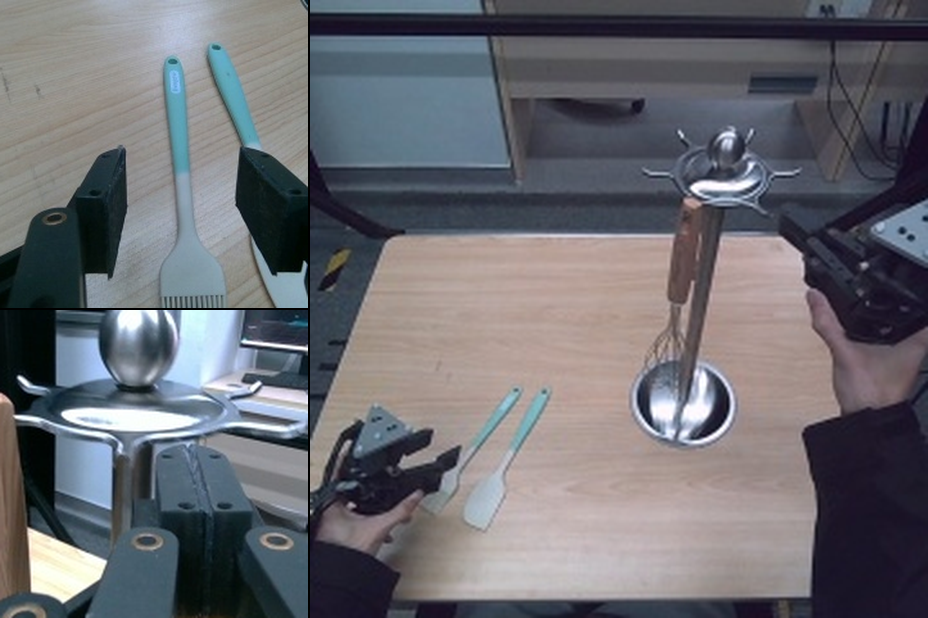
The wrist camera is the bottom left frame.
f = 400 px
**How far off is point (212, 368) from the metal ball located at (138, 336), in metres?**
around 1.471 metres

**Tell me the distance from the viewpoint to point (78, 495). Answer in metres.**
around 2.019 metres

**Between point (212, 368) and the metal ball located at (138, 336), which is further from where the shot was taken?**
point (212, 368)

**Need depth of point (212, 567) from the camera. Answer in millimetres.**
around 82 millimetres

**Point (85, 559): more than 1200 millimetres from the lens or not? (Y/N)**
N

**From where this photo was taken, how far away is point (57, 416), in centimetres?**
around 14.6 centimetres

